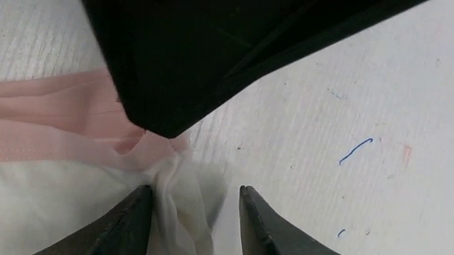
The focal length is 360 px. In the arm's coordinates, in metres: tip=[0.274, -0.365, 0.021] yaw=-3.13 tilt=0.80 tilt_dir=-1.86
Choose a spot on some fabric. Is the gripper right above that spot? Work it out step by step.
Fabric: pixel (23, 161)
Where the gripper would land: (192, 187)
Error right in the image ≈ -0.065 m
Error up in the image ≈ 0.015 m
Image right, in the arm's axes = (cos(yaw), sin(yaw)) = (cos(-3.13), sin(-3.13)) = (-1.000, -0.012)
Image up, in the arm's axes = (-sin(yaw), cos(yaw)) = (0.012, -1.000)
Move = error right * image right + error up * image up = -0.065 * (-1.000, -0.012) + 0.015 * (0.012, -1.000) = (0.065, -0.014) m
Target = tip + move = (0.274, -0.365) + (0.065, -0.014) = (0.339, -0.379) m
Length of the move = sqrt(0.065^2 + (-0.014)^2) = 0.066 m
Lined up (within 0.02 m)? 0.066 >= 0.02, so no
